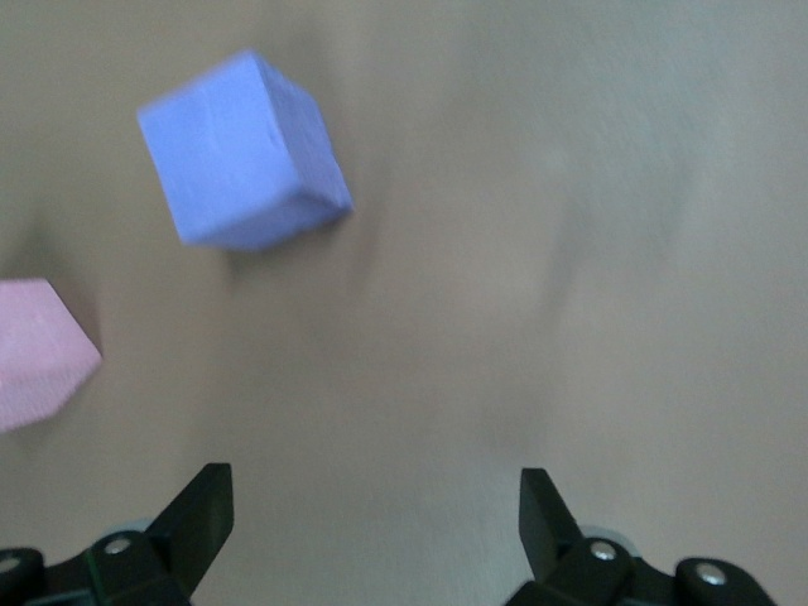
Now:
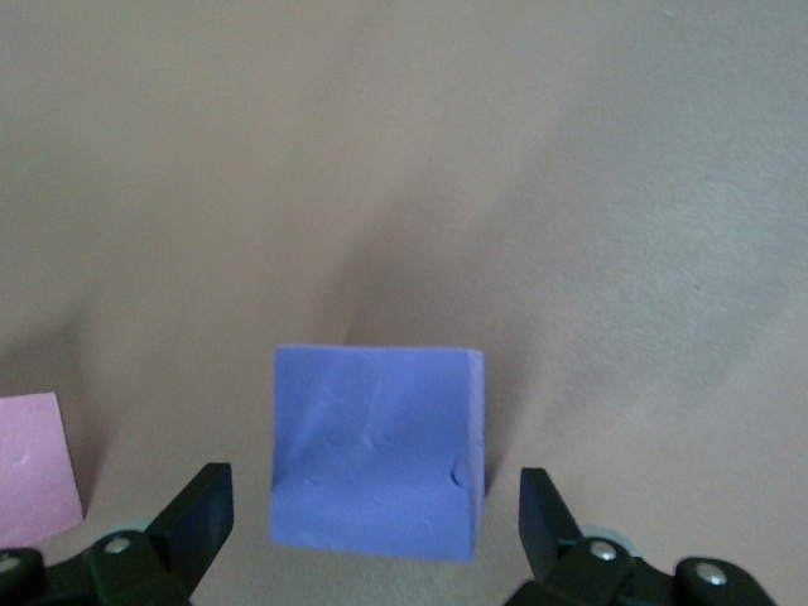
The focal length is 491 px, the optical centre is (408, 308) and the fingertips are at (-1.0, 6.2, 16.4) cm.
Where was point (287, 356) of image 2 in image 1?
[148, 118]
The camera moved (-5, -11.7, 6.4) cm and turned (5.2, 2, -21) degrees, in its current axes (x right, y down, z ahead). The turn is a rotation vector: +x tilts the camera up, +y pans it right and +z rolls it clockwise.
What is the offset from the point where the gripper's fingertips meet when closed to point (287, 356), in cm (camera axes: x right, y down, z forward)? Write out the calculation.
Same point in image 1: (148, 118)
Lens distortion: small
Corrected for the turn = (148, 118) rotated by (-5.2, -2, 21) degrees = (213, 83)
Disparity in y = 83 - 356 = -273 px
Pixels from centre = 83 - 308 = -225 px
Depth = (focal length * move down - pixels from centre * move ahead) / disparity = (491 * (-11.7) - (-225) * 6.4) / (-273) = (-5744.7 - (-1440)) / (-273) = -4304.7 / (-273) = 15.8 cm
Right of the camera = (x - centre x) * depth / focal length = (287 - 408) * 15.8 / 491 = -3.9 cm
Down from the camera = (y - centre y) * depth / focal length = (356 - 308) * 15.8 / 491 = 1.5 cm
From the fingertips = (right, down, depth) - fingertips = (-3.9, 1.5, 15.8) - (-1.0, 6.2, 16.4) = (-2.9, -4.7, -0.6) cm
Between the fingers? no
